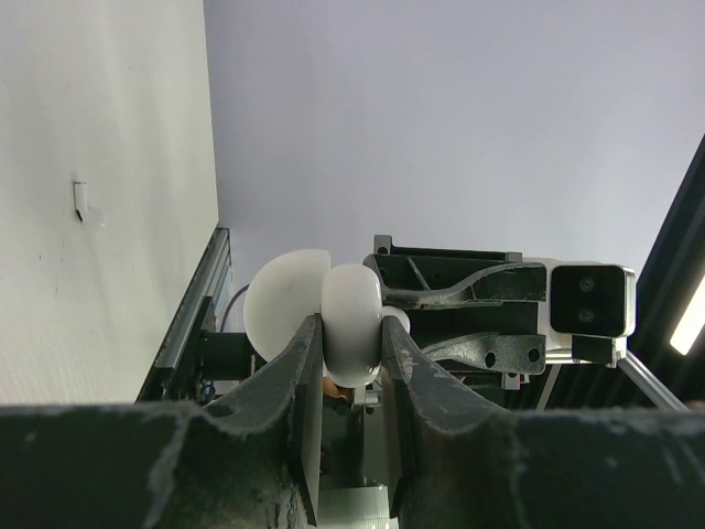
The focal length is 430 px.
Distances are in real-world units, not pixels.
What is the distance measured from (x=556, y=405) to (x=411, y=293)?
3.399 metres

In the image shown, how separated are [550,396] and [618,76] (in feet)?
9.491

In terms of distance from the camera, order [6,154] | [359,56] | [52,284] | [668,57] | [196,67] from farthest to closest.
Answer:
[668,57]
[359,56]
[196,67]
[52,284]
[6,154]

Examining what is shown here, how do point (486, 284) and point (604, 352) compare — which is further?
point (604, 352)

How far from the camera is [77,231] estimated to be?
262 millimetres

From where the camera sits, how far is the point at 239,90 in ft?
2.288

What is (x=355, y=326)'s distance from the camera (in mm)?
130

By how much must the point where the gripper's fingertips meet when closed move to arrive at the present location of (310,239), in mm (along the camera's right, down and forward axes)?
(-95, -66, 694)

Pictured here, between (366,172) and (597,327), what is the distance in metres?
0.595

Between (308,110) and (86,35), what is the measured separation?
1.570 feet

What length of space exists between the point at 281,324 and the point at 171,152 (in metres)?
0.372

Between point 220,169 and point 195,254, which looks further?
point 220,169

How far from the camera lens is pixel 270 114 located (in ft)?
2.364

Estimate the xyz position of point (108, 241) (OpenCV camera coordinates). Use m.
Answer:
(-0.180, -0.016, 0.305)

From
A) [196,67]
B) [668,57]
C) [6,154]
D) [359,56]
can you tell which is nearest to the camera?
[6,154]

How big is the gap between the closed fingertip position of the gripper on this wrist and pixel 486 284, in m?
0.088

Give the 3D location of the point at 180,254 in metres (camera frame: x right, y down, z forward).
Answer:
(-0.209, -0.011, 0.498)

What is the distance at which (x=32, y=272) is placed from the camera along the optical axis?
0.217 m

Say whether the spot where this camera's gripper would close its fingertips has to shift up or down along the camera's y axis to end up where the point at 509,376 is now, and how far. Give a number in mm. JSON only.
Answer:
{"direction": "down", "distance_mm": 45}

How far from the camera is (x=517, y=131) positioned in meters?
0.779

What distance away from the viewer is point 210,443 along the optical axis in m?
0.033

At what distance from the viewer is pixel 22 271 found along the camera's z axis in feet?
0.687

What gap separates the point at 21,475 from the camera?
30 millimetres

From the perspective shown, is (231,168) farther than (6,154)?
Yes

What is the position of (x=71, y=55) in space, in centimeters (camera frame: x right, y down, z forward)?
(-17.0, -12.2, 25.0)

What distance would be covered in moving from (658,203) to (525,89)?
400 millimetres

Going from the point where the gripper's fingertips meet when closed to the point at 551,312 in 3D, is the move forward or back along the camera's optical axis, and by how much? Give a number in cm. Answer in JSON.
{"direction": "forward", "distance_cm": 11.1}
